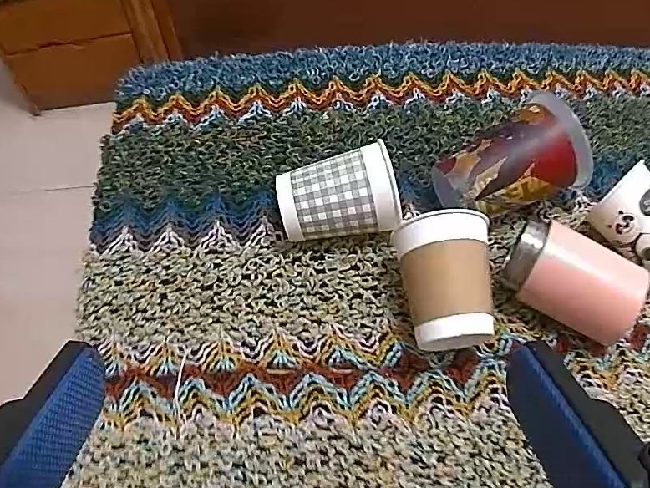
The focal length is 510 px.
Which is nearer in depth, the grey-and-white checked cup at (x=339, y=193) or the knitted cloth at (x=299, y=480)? The knitted cloth is in front.
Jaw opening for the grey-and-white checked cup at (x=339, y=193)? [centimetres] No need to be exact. Best guess: 6 centimetres.
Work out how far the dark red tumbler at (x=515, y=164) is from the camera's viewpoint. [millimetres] Close to 359 millimetres.
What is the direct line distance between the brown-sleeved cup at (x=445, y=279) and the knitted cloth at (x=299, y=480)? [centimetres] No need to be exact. Around 17 centimetres.
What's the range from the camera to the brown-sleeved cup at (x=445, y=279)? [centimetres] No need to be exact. The camera is 32 centimetres from the brown-sleeved cup at (x=445, y=279).
